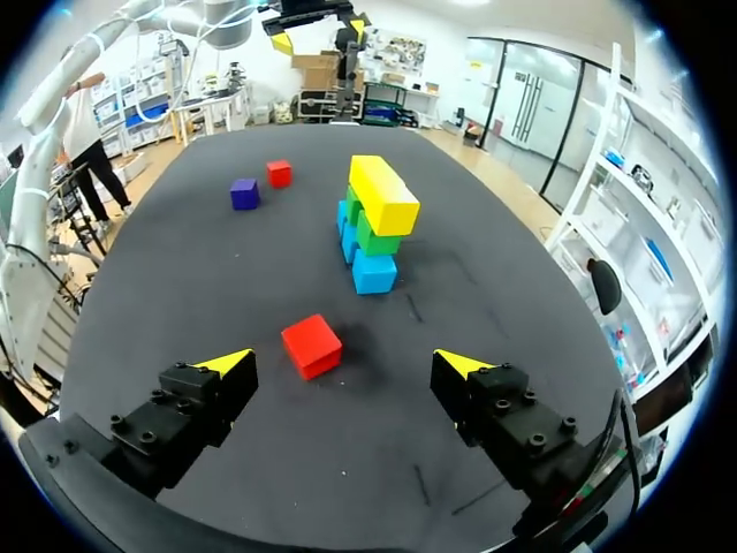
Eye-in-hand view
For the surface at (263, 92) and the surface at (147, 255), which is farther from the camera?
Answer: surface at (263, 92)
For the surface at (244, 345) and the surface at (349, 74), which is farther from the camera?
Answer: surface at (349, 74)
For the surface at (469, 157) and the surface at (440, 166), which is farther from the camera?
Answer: surface at (469, 157)
